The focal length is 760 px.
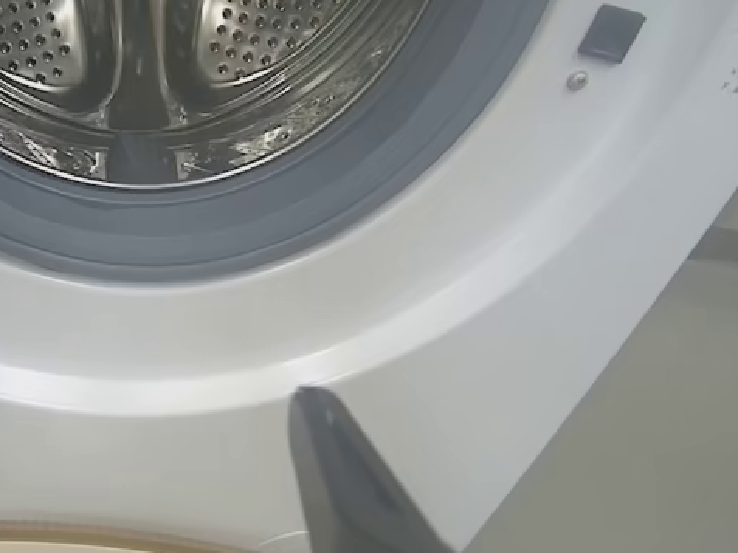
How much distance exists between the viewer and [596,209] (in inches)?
15.59

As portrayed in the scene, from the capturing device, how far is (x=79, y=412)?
39.0 cm

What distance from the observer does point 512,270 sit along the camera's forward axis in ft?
1.345

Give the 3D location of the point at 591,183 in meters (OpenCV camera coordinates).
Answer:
(0.099, -0.043, 0.394)

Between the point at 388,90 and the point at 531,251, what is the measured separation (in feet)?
0.362

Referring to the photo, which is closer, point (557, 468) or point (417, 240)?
point (417, 240)

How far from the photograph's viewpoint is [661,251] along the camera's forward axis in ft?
1.393

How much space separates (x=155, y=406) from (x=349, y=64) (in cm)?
20.4

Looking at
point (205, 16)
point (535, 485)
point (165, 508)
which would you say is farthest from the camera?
point (535, 485)

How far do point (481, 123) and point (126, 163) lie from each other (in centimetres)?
16.4

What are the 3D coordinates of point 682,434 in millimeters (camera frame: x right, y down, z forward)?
(343, 180, 982)

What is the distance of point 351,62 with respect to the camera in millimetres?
354

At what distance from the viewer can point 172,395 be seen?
40.9cm

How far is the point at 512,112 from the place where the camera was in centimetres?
36.9

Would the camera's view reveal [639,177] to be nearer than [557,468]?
Yes

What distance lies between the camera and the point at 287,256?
384 mm

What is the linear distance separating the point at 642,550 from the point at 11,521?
0.604 m

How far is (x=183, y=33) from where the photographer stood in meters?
0.340

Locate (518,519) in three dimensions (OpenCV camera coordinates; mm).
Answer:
(133, 226, 767)

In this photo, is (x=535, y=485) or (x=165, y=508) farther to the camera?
(x=535, y=485)

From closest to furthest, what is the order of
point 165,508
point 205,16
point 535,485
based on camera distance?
point 205,16
point 165,508
point 535,485

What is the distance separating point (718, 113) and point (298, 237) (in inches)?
7.39

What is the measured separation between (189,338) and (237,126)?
4.57 inches
